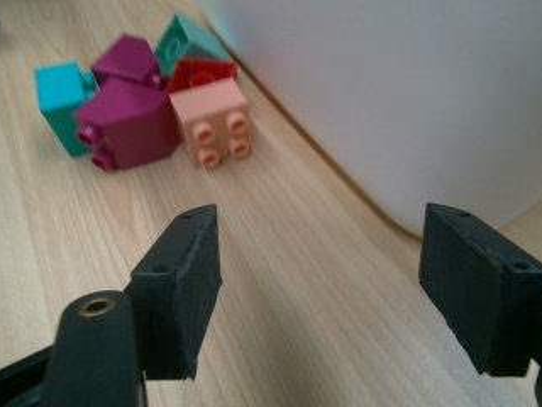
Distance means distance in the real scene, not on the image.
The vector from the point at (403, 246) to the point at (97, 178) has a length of 0.15 m.
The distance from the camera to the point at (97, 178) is 0.18 m.
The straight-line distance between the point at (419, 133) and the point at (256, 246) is 0.08 m.
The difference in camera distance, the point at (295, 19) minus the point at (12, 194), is -0.03 m.
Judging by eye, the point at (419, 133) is 0.12 m from the camera.
